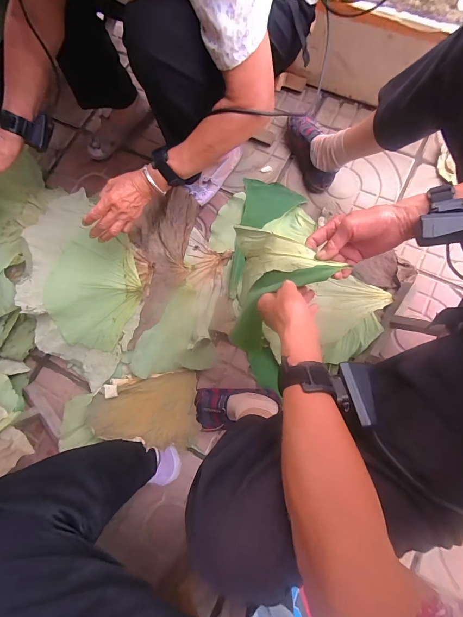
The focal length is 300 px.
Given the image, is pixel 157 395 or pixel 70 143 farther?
pixel 70 143

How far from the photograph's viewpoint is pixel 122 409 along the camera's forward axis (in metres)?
0.627

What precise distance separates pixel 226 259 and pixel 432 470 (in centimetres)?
58.3

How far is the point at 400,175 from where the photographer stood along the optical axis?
812 mm

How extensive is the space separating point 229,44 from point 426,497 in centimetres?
56.9

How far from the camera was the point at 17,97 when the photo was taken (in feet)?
1.949

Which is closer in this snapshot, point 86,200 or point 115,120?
point 86,200

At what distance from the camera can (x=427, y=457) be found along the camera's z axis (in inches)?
11.17

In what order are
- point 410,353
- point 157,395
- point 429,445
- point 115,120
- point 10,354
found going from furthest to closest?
point 115,120
point 10,354
point 157,395
point 410,353
point 429,445

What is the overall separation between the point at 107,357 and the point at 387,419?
611 millimetres

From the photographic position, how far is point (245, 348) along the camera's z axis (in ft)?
1.881

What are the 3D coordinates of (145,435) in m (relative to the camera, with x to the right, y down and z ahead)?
(-0.153, 0.227, 0.540)

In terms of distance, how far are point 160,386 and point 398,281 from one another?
0.613 meters

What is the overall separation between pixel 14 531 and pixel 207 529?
195 millimetres

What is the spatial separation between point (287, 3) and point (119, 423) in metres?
0.825

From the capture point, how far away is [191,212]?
0.790 metres

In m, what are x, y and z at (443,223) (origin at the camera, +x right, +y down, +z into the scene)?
(0.242, -0.097, 0.346)

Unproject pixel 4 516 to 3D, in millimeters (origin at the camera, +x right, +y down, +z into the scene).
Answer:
(-220, 202, 293)

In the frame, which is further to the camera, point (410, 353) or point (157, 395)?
point (157, 395)

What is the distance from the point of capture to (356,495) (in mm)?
223

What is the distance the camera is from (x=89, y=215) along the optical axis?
0.536 m

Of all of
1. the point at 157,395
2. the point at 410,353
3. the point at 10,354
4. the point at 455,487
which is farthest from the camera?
the point at 10,354

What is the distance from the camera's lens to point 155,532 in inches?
24.69
